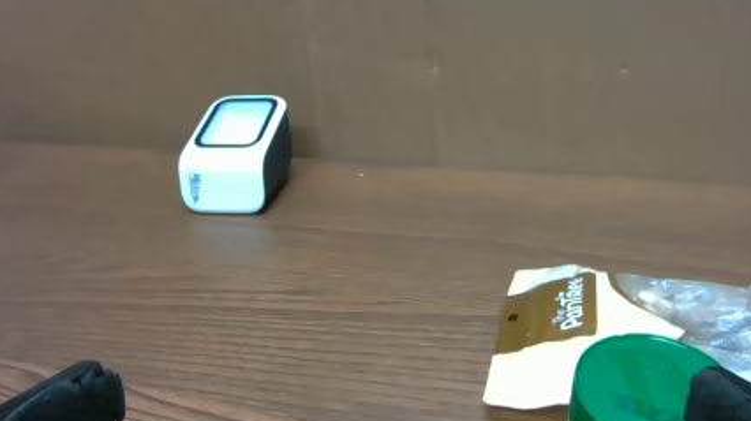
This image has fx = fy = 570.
> If the robot kept only the right half of the image, would the white barcode scanner still be visible? Return JSON.
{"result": "no"}
> Which side edge, left or right, would the green lid leave the frame through if it took the shortest horizontal path out? Return JSON.
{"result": "right"}
> Suppose the gripper picks items starting from the bottom of the frame and working up. Which of the green lid or the white barcode scanner does it pick first? Return JSON.
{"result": "the green lid"}
> In a camera frame with z pointing forward, is the z-offset from the white barcode scanner to the green lid positive or negative? Return JSON.
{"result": "negative"}
> If this picture were projected onto a screen, which side would the white barcode scanner be on for the audience in front: right or left? Return JSON.
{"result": "left"}
> To make 'the white barcode scanner is ___ the camera than the green lid' false, which would you put in the blank, closer to or farther from? Return JSON.
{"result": "closer to"}
